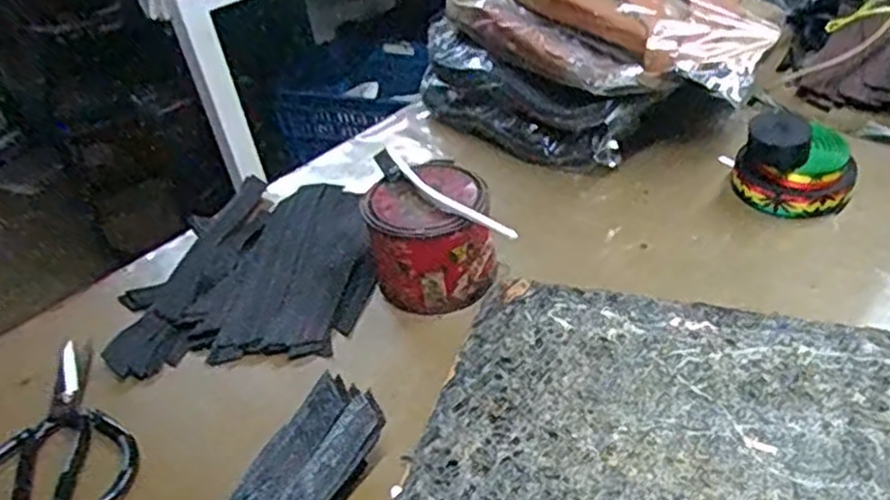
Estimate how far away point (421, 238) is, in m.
0.595
